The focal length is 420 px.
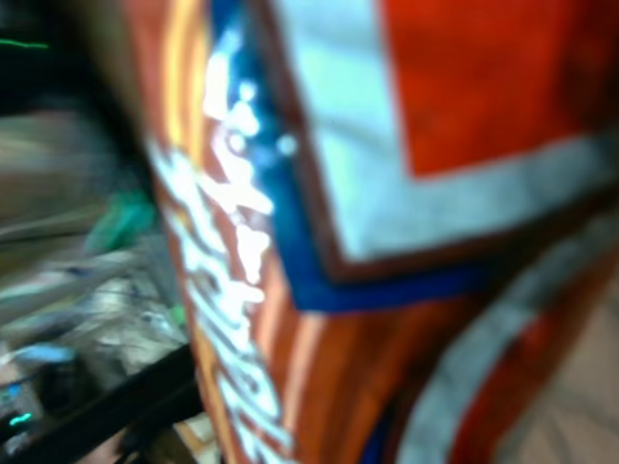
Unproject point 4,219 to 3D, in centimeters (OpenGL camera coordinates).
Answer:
(-90.4, 3.7, -127.6)

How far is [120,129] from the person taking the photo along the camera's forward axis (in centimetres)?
30.9

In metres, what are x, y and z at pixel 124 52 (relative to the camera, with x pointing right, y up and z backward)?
(-0.123, 0.120, -0.284)

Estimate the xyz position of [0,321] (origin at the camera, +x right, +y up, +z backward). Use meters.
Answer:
(-0.847, -0.246, -1.181)

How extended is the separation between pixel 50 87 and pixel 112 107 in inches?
1.91

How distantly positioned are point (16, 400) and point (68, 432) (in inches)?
43.91

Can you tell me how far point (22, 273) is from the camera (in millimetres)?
1356

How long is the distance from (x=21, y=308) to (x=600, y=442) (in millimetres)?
1474

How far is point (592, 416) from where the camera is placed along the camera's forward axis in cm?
15.7

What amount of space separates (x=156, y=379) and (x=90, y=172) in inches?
6.71

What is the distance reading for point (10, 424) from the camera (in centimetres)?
109.3

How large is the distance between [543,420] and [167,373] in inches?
8.42

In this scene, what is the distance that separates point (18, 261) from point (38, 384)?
423 millimetres

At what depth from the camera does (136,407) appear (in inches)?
10.23

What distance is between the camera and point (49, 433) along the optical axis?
23.7 cm

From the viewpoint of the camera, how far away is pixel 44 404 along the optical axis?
1.11 metres

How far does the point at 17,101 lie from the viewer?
301 millimetres

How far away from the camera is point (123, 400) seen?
0.26 m
